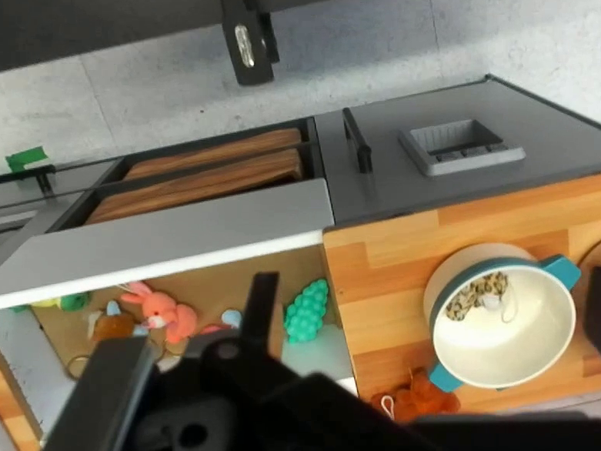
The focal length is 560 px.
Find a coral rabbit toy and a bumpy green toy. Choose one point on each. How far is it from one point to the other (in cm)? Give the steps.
Coral rabbit toy: at (168, 313), depth ≈ 59.6 cm
Bumpy green toy: at (305, 313), depth ≈ 62.1 cm
Difference in the image plane ≈ 14.3 cm
Depth difference = 62.1 − 59.6 = 2.5 cm
Distance = √(difference in the image plane² + depth difference²) = √(14.3² + 2.5²) = 14.5 cm
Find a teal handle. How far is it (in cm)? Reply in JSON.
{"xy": [558, 265], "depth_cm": 44.8}
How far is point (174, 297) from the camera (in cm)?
61.0
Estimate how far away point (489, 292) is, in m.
0.502
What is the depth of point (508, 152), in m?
0.557
